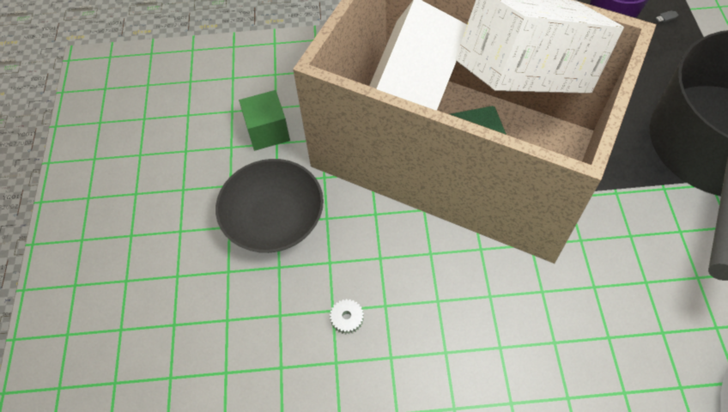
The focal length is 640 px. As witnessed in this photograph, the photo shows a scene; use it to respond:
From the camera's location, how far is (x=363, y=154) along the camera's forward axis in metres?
0.68

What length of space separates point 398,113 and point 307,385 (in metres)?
0.28

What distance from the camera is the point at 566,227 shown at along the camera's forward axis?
0.62m

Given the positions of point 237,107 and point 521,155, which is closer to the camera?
point 521,155

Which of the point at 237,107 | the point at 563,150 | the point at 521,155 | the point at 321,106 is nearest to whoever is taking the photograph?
the point at 521,155

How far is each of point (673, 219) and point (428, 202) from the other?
27.5 cm

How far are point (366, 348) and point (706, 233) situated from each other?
15.61 inches

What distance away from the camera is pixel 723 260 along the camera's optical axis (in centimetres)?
55.1

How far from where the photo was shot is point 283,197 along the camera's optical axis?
0.74 meters

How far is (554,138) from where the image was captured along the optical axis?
768 millimetres

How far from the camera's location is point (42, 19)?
5.833ft

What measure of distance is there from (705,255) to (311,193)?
1.429 ft

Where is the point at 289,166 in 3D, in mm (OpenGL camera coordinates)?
(-85, 46, -728)

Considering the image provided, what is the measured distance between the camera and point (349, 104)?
0.62 meters

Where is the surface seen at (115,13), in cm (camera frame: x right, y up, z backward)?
(-69.5, 53.9, -178.2)

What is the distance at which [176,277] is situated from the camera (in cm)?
69.4

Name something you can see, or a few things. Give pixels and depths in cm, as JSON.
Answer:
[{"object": "block", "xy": [420, 55], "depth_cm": 61.3}, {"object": "bowl", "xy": [269, 205], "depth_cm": 73.1}, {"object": "box", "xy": [537, 45], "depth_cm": 56.4}]

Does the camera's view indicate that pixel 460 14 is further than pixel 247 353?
Yes
